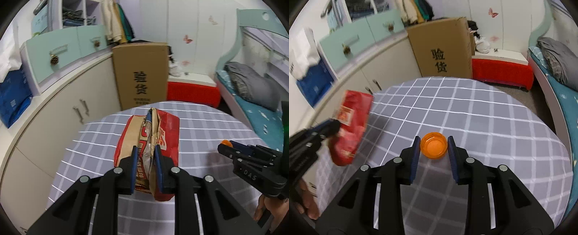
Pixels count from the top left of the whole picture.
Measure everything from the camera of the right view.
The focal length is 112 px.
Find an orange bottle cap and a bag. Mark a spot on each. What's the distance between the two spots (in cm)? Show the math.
Orange bottle cap: pixel (434, 147), depth ≈ 11.9 cm
Bag: pixel (351, 126), depth ≈ 12.8 cm
Offset in the image plane ≈ 12.1 cm
Depth offset = 12.8 − 11.9 = 0.9 cm
Distance = √(offset in the image plane² + depth offset²) = √(12.1² + 0.9²) = 12.1 cm
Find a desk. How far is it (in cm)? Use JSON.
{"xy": [469, 112], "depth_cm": 18.4}
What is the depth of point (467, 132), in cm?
16.1
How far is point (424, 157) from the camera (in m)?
0.151
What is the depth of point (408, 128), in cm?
19.2
